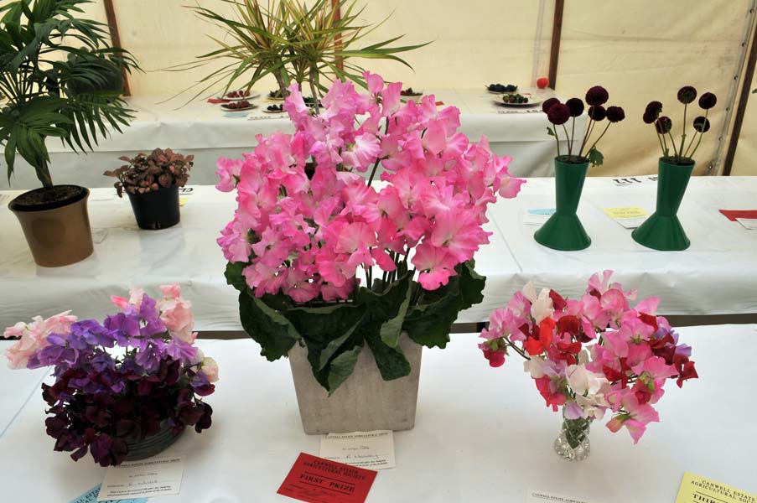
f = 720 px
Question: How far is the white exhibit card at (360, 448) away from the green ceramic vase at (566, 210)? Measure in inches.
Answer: 32.3 in

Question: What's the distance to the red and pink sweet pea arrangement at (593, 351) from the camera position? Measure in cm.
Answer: It's 91.9 cm away.

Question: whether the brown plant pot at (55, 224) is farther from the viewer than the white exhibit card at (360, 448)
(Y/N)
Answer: Y

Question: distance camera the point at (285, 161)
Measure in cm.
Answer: Its depth is about 86.5 cm.

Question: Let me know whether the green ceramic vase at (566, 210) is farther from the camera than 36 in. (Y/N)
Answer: Y

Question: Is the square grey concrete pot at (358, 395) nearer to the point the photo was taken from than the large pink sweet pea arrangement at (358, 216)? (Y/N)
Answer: N

